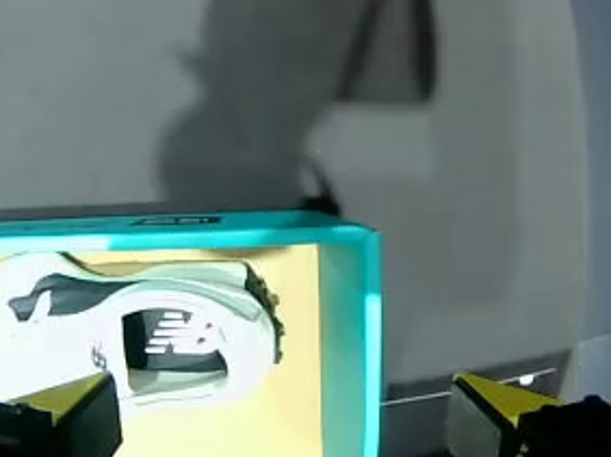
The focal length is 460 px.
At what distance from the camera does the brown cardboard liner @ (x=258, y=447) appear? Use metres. It's roughly 0.373 metres from the lens.
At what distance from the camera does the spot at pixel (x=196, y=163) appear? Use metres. It's roughly 0.351 metres from the lens.
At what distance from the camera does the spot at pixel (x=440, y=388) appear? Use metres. It's roughly 0.401 metres from the lens.
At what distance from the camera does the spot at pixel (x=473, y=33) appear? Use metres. It's roughly 0.376 metres from the lens.
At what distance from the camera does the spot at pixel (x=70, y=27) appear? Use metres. It's roughly 0.324 metres from the lens.
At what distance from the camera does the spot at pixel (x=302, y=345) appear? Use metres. It's roughly 0.372 metres from the lens.
